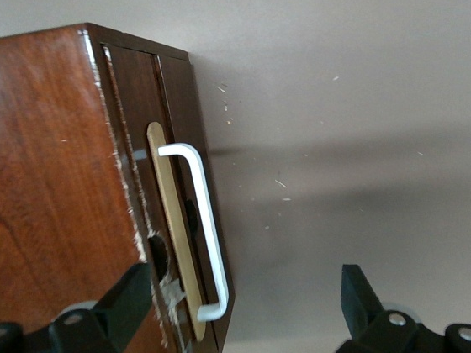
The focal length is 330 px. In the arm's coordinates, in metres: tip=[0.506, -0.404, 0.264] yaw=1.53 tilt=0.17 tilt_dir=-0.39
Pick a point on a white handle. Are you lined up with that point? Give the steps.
White handle: pixel (209, 311)
Spot straight below the gripper: (268, 151)
Offset right in the image ≈ -0.046 m
Offset up in the image ≈ -0.102 m
Image right, in the arm's axes = (cos(yaw), sin(yaw)) = (cos(1.53), sin(1.53)) = (0.041, 0.999)
Image up, in the arm's axes = (-sin(yaw), cos(yaw)) = (-0.999, 0.041)
Move = offset right × image right + offset up × image up = -0.046 × (0.041, 0.999) + (-0.102) × (-0.999, 0.041) = (0.100, -0.050) m
New position = tip + move = (0.506, -0.404) + (0.100, -0.050) = (0.606, -0.454) m
Length of the move = √(0.100² + (-0.050)²) = 0.112 m
Lined up (within 0.02 m)? 0.112 ≥ 0.02, so no
